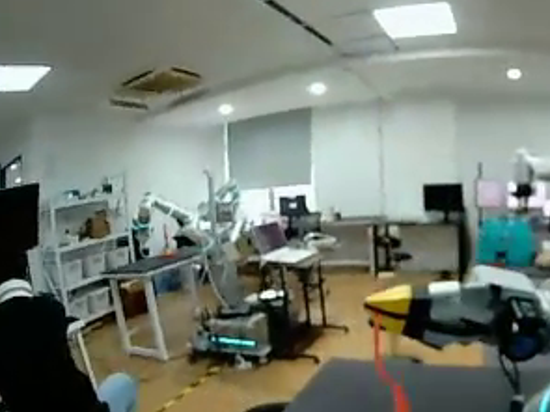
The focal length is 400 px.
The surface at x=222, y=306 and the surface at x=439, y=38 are 3.04 metres apart.
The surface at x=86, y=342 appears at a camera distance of 3.81 metres.
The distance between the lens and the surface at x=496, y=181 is 4.35 metres.
